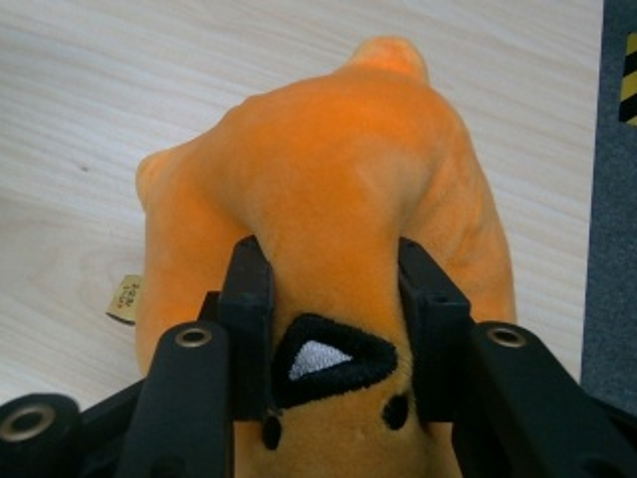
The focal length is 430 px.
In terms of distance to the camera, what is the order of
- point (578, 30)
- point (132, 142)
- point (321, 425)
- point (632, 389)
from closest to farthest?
point (321, 425) < point (132, 142) < point (578, 30) < point (632, 389)

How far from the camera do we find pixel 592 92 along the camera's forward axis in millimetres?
276

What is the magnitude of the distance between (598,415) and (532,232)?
0.632 ft

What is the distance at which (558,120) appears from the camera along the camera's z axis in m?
0.264

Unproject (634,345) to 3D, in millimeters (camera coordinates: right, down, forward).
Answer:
(646, 219, 934)

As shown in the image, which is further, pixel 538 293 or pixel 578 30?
pixel 578 30

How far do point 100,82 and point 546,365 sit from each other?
0.244 m

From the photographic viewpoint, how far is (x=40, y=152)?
204 millimetres

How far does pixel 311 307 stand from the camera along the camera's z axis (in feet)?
0.246

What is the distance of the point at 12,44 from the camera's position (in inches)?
8.93

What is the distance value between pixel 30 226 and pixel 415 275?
0.186m

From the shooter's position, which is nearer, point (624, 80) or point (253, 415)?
point (253, 415)

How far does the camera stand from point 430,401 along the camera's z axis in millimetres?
75

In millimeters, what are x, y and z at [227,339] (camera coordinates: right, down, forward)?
(-14, 16, 67)

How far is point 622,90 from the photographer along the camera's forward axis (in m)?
1.217

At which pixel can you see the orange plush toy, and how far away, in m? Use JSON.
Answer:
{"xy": [343, 190], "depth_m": 0.077}

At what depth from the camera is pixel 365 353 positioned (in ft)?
0.236

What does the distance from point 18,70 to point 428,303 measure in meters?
0.255
